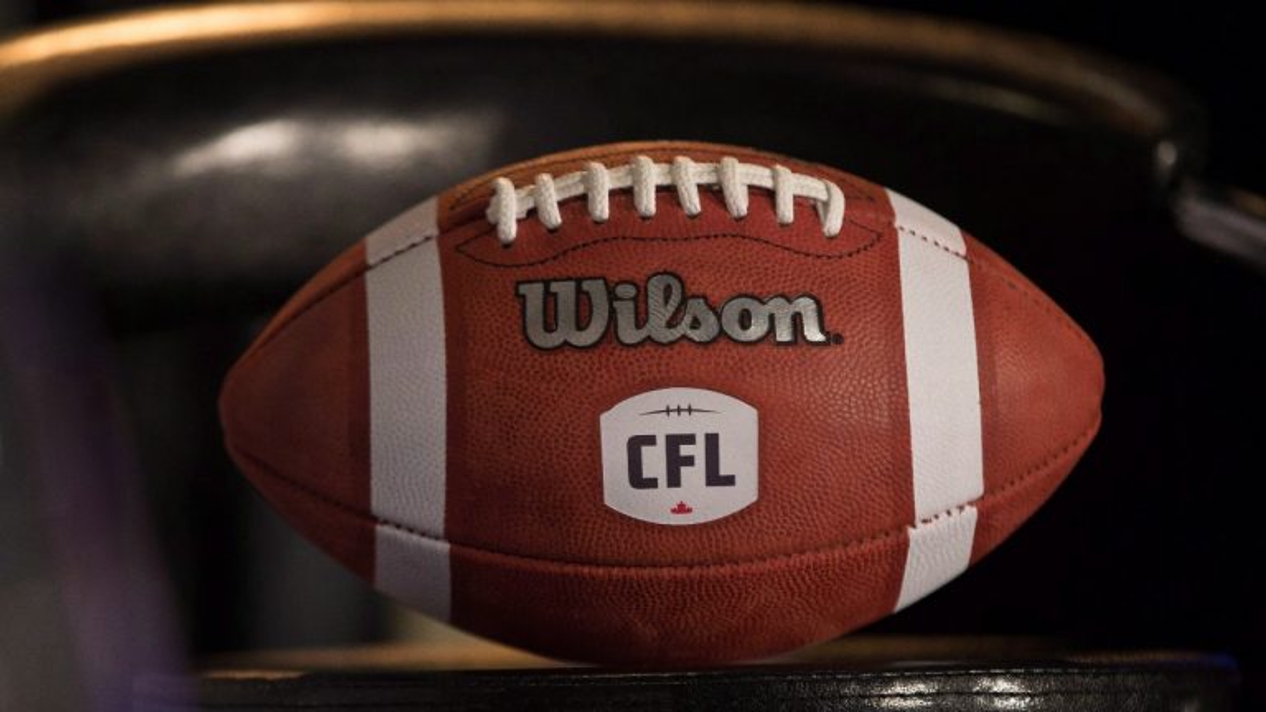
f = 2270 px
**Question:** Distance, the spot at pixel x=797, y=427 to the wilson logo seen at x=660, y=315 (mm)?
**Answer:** 54

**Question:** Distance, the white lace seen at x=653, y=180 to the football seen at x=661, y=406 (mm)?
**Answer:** 76

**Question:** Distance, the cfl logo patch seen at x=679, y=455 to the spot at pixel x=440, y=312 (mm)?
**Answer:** 88

